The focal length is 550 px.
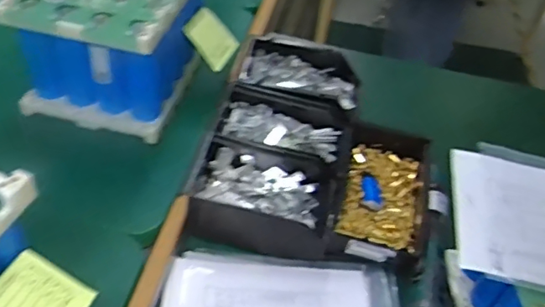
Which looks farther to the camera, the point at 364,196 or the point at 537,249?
the point at 364,196

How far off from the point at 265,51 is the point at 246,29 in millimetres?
101

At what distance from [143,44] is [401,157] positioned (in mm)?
352

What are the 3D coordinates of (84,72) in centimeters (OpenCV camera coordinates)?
(-22.0, -9.4, 63.7)

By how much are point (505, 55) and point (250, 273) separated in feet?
5.403

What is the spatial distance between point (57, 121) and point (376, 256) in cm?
42.0

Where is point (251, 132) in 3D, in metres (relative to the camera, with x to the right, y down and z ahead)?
(-0.027, -0.028, 0.711)

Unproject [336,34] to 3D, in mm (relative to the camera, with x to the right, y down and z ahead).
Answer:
(231, -427, 1966)

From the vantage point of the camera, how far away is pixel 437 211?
2.153 feet

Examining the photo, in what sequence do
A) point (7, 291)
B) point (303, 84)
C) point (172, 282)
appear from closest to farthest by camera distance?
point (7, 291) < point (172, 282) < point (303, 84)

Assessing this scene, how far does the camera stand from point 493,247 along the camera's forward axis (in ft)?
1.549

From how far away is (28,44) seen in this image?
2.077 feet

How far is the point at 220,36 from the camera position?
768 mm

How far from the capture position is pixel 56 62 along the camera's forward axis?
638 mm

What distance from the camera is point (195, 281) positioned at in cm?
58.5

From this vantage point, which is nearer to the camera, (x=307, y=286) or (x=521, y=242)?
(x=521, y=242)

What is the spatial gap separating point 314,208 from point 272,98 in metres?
0.171

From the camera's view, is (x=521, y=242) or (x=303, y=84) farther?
(x=303, y=84)

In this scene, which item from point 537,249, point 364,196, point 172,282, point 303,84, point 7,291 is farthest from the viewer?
point 303,84

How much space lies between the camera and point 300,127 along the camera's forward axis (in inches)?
29.31

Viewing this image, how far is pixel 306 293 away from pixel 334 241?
6.5 cm

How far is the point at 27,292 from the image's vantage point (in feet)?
1.404

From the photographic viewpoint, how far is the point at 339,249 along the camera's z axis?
2.017 feet
